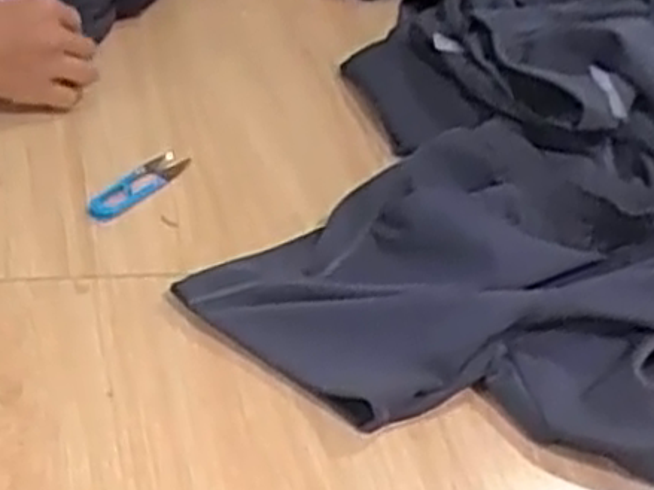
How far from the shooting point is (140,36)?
103.7 centimetres

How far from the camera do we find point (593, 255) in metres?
0.85

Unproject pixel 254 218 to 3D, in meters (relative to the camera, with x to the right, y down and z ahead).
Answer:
(-0.077, -0.028, 1.082)

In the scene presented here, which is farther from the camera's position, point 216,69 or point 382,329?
point 216,69

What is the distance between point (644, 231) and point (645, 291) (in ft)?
0.28

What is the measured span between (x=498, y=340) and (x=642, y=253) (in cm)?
17.5

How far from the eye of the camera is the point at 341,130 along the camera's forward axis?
1079 millimetres

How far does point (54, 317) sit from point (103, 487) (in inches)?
6.28

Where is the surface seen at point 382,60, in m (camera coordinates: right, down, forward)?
(0.052, -0.183, 1.066)

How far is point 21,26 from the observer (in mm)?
863

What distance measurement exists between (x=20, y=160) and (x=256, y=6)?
0.38 m

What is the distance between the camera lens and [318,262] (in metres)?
0.81

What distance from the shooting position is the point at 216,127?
105.9 centimetres

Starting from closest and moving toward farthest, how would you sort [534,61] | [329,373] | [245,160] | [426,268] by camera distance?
[329,373], [426,268], [534,61], [245,160]

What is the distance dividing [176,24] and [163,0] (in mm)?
58

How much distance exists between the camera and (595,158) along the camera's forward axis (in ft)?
3.06

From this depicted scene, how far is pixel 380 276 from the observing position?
783 mm

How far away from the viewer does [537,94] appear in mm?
965

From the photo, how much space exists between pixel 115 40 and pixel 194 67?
0.08 meters

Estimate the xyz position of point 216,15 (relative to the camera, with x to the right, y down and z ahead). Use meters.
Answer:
(-0.115, -0.236, 1.077)

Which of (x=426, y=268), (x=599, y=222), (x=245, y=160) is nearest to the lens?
(x=426, y=268)

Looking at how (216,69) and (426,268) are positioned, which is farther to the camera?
(216,69)
